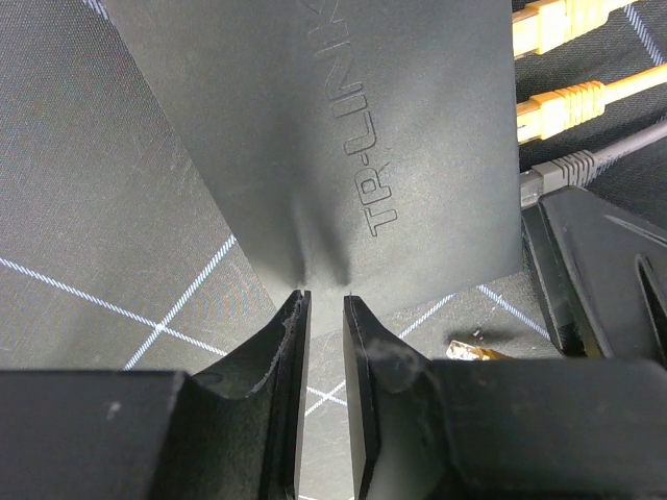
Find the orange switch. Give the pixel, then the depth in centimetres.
The camera can't see the orange switch from here.

